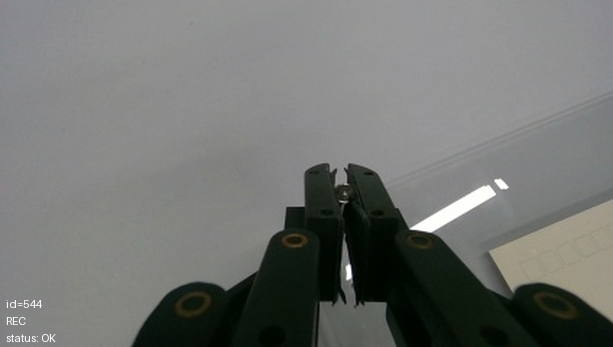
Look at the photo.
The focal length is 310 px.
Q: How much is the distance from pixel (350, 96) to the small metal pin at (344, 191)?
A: Looks like 9.4 cm.
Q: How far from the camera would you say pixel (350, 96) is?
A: 17.6 cm from the camera.
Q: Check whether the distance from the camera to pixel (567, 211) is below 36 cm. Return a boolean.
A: True
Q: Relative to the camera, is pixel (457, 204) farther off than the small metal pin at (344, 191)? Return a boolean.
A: True
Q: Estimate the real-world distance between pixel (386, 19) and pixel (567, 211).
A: Best guess: 14.7 cm.
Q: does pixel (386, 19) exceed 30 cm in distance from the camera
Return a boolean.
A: False
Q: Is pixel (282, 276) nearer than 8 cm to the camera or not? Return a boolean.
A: True
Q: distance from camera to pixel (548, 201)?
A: About 16.2 cm from the camera.
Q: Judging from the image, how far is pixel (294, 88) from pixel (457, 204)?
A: It comes to 10.6 cm.
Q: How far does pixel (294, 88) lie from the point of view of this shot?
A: Looks like 17.5 cm.
